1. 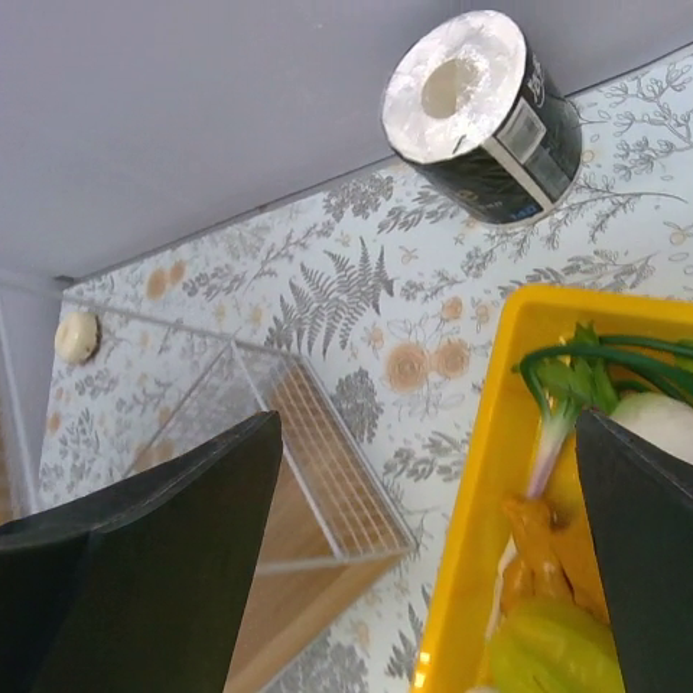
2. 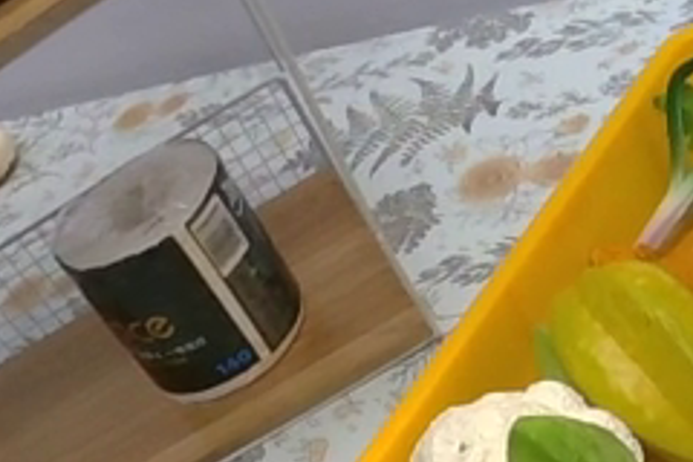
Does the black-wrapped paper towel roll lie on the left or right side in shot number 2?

left

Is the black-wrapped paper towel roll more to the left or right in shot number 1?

right

